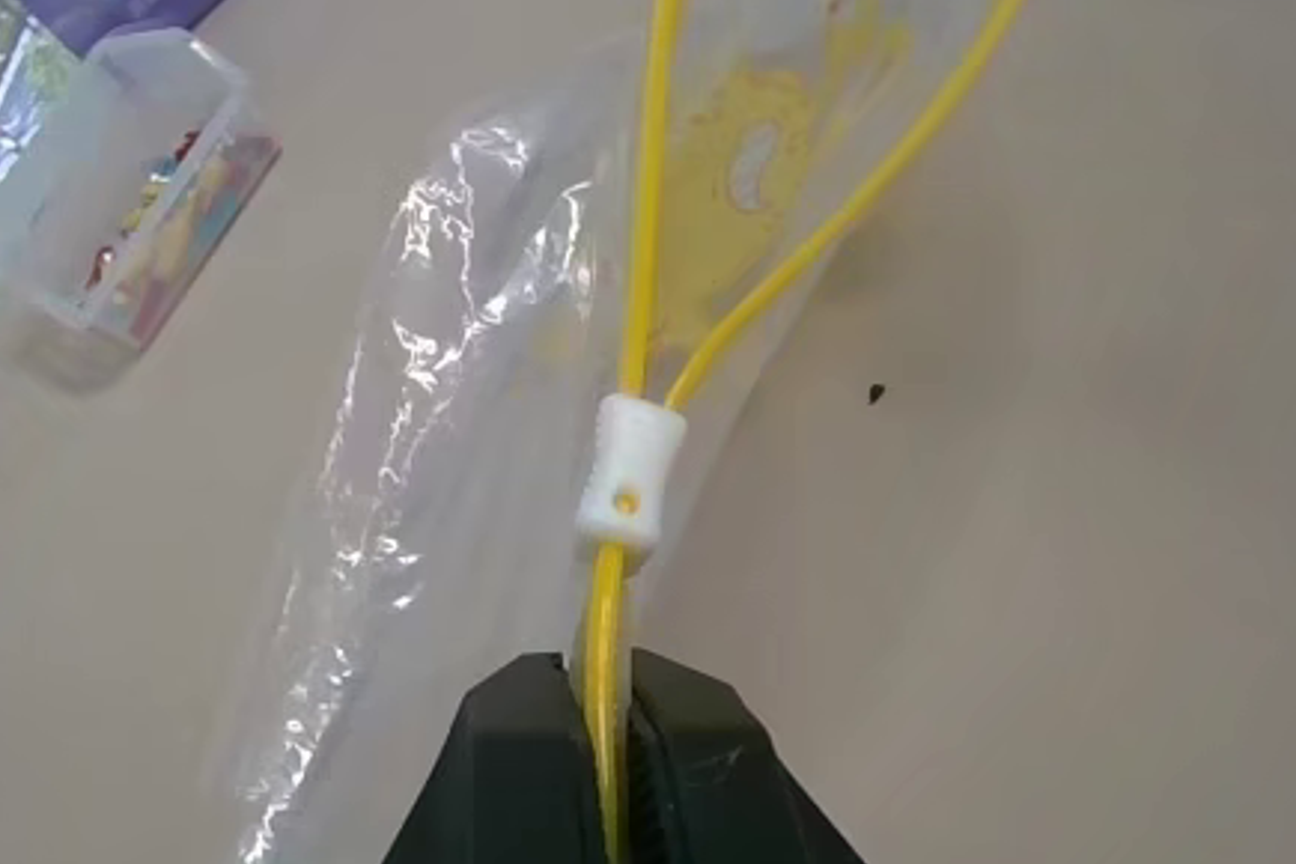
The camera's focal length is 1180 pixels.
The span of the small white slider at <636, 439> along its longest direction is 0.011 meters.
